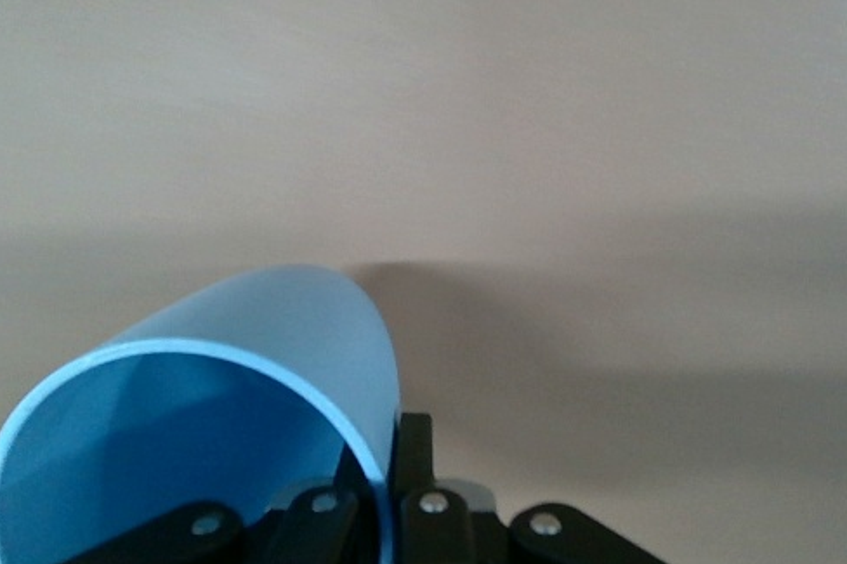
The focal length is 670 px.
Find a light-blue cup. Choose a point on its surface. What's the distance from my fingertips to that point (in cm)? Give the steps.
Where the fingertips would meet: pixel (397, 455), depth ~ 16.4 cm
Light-blue cup: pixel (235, 398), depth ~ 21.8 cm
Ahead = object depth - fingertip depth = 21.8 - 16.4 = 5.4 cm
Right of the fingertips ~ -5.6 cm
Down from the fingertips ~ 0.1 cm
Distance = sqrt(ahead**2 + right**2 + down**2) = sqrt(5.4**2 + (-5.6)**2 + 0.1**2) = 7.8 cm
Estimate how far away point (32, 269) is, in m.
0.283
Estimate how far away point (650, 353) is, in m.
0.245
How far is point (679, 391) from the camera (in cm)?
24.5
